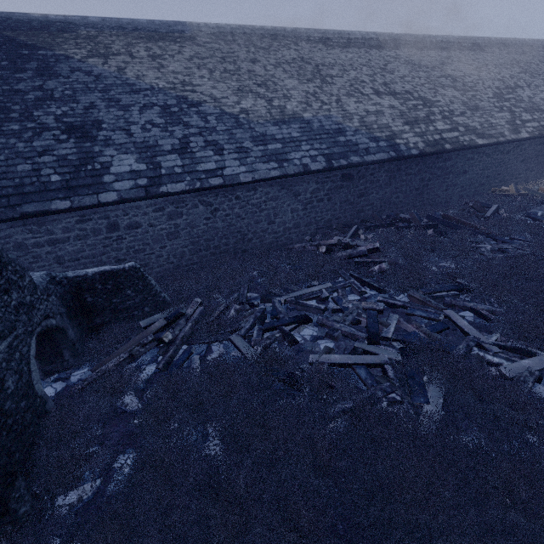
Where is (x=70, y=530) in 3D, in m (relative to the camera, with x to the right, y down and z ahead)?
(-2.28, 2.93, 3.08)

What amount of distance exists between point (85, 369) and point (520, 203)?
1669 cm

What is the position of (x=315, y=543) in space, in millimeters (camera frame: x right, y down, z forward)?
(430, 2668, 2672)

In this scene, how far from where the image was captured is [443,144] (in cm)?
1205

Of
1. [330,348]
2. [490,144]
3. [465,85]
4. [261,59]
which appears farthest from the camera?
[465,85]

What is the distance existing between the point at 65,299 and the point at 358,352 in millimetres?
5896

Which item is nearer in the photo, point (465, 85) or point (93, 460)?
point (93, 460)

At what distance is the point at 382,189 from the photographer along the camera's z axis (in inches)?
454

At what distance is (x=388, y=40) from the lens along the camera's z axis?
15828 millimetres

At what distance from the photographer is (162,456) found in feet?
11.6

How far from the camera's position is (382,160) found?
10.8 meters

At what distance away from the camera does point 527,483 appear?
283cm

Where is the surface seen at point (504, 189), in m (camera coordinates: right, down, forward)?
(12.13, -4.33, 14.20)

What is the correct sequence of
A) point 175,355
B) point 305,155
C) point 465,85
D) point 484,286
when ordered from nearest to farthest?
point 175,355 < point 484,286 < point 305,155 < point 465,85

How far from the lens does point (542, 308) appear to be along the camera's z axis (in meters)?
5.48

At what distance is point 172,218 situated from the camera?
8523 millimetres

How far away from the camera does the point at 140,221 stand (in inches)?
322

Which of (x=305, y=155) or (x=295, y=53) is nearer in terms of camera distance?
(x=305, y=155)

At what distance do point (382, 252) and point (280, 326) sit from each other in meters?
4.79

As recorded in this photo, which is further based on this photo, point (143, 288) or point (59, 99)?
point (59, 99)

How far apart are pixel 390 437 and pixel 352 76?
15.3 metres

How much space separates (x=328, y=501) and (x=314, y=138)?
10704 mm

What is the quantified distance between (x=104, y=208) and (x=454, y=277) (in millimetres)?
9661
